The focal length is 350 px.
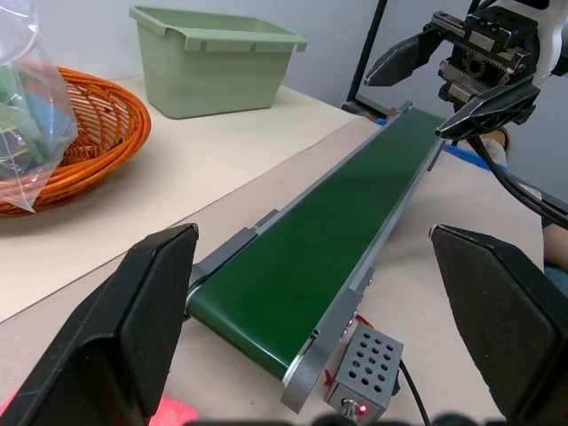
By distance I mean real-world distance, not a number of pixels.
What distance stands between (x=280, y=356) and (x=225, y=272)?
7.0 centimetres

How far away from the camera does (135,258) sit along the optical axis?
0.240ft

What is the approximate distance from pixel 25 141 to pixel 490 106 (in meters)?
0.344

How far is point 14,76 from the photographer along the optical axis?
29.3 cm

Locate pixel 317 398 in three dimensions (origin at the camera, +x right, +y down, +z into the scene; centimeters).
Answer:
(2.4, 13.3, 25.3)

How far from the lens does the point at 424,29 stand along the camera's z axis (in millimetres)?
256

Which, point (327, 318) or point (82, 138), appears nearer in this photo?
point (327, 318)

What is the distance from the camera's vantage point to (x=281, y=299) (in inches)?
9.25

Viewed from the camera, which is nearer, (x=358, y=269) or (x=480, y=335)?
(x=480, y=335)

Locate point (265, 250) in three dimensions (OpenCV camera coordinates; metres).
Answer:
(-0.013, 0.027, 0.267)

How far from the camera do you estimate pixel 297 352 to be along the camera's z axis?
8.11 inches

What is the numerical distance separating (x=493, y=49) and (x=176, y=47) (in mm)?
417

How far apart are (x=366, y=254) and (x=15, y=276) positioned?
287 mm

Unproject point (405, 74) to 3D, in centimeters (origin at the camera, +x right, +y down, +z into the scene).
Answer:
(9.1, -10.5, 26.1)

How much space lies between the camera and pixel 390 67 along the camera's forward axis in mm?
250

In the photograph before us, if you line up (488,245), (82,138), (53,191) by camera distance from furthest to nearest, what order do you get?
(82,138) > (53,191) > (488,245)

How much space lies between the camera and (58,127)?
32.8 centimetres

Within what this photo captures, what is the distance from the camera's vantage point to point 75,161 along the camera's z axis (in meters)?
0.384

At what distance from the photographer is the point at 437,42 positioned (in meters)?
0.257

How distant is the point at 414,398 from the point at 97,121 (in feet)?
1.490

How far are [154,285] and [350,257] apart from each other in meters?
0.228

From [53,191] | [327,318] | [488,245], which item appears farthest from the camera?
[53,191]

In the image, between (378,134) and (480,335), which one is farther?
(378,134)
